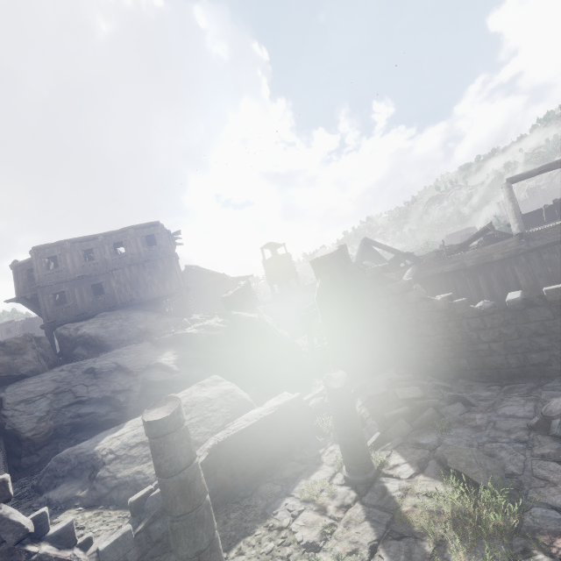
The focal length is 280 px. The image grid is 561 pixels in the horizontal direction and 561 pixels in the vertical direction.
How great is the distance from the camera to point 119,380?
12734 millimetres

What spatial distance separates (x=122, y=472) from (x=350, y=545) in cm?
635

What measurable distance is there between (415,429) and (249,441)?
14.1ft

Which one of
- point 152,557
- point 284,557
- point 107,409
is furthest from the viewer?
point 107,409

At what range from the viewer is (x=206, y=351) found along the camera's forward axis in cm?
1561

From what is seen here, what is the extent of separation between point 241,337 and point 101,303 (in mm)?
12058

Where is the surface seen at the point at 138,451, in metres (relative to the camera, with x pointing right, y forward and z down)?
(-4.16, 8.25, 5.04)

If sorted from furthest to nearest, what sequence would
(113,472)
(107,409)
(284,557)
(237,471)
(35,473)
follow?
(107,409) > (35,473) > (113,472) > (237,471) > (284,557)

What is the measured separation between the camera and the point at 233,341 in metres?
15.8

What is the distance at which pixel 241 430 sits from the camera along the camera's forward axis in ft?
23.7

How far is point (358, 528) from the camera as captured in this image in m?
4.93

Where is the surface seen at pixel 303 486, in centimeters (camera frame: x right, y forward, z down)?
(53, 637, 469)

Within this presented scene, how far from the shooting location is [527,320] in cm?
784

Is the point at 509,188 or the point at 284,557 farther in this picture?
the point at 509,188

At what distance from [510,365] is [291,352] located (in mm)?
10815

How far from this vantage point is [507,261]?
1283cm

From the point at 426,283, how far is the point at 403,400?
900cm

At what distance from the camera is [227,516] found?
604cm

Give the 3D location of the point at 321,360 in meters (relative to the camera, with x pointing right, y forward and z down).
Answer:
(2.68, 18.47, 5.28)

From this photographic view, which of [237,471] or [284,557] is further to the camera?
[237,471]

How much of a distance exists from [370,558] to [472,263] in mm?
13253

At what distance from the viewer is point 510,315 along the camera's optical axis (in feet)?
26.5

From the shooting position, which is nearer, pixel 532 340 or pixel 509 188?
pixel 532 340
